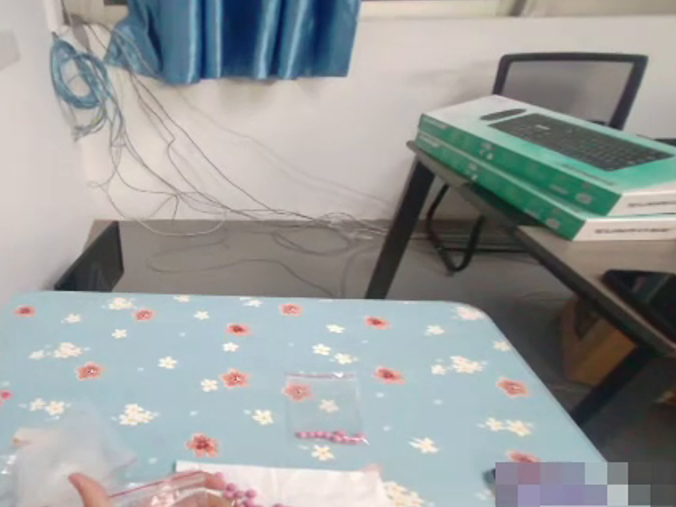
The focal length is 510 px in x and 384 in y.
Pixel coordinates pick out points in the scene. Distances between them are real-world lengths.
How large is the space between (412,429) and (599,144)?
675 millimetres

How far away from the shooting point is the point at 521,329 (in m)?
1.769

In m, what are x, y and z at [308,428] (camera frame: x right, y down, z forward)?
(-0.028, 0.214, 0.477)

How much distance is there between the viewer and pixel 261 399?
0.500 meters

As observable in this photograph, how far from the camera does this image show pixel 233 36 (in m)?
1.633

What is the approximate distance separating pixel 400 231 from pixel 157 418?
0.979 metres

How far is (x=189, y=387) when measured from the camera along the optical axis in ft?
1.619

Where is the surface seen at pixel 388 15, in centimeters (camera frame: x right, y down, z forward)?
(14.4, -109.3, 196.6)

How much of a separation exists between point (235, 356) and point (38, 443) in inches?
9.11

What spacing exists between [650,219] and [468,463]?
20.98 inches

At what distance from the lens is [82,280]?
47.80 inches

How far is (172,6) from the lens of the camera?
154.9 centimetres

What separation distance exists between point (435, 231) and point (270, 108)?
3.291 feet

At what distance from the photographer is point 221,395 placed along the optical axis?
493 mm

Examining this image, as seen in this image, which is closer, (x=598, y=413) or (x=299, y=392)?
(x=299, y=392)

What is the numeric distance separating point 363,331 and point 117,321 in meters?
0.290

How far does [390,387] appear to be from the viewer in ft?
1.810

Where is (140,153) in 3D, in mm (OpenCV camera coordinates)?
(-773, -541, 1937)

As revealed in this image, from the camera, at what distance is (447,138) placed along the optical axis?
1108 millimetres
